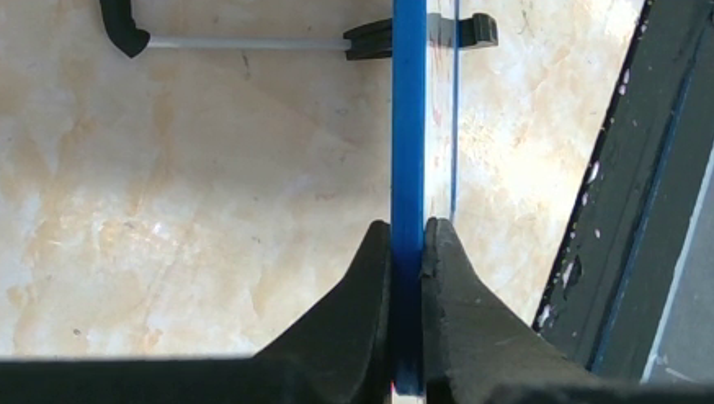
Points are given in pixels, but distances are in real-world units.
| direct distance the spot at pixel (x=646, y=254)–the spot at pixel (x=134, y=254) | 34.0 cm |
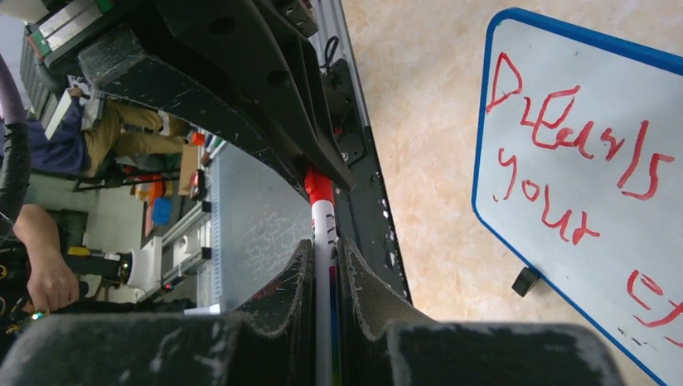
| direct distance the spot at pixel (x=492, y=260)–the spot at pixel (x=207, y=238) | 69.7 cm |
